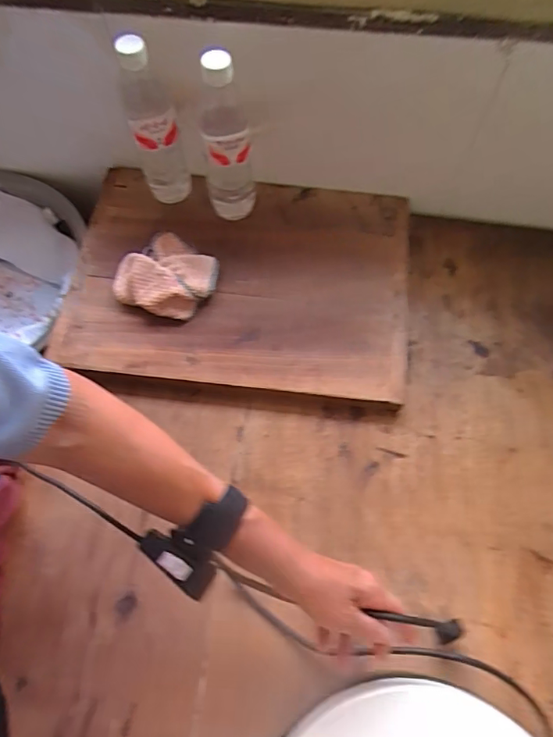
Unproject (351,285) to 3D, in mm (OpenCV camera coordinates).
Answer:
(103, -115, 682)

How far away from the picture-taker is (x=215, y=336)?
2.153 ft

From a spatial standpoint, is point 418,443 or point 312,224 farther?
point 312,224

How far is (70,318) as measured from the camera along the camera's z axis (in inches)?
26.09

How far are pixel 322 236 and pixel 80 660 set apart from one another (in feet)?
2.01

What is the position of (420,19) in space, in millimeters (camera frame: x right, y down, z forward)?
(156, -377, 533)

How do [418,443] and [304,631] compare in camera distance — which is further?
[418,443]

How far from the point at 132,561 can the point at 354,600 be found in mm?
285

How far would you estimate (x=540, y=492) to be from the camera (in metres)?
0.60

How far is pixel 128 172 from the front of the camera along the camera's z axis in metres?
0.74

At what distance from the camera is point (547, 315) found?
0.70 metres

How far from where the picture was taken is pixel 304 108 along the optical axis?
0.65 m

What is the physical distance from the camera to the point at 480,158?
2.273 ft

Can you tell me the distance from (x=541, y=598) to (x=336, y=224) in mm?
546

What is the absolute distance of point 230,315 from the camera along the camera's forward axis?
670mm

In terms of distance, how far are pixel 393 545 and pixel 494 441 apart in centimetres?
18.8

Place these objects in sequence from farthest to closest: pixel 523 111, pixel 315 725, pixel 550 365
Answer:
pixel 550 365 → pixel 523 111 → pixel 315 725

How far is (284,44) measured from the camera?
554 millimetres

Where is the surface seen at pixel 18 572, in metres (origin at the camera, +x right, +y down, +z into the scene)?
(-0.305, 0.241, 0.583)

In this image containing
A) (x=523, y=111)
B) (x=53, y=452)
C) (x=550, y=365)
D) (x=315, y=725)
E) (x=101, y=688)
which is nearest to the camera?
(x=53, y=452)

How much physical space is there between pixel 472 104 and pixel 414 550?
0.55m

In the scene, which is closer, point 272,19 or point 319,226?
point 272,19

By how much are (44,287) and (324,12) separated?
0.58 metres
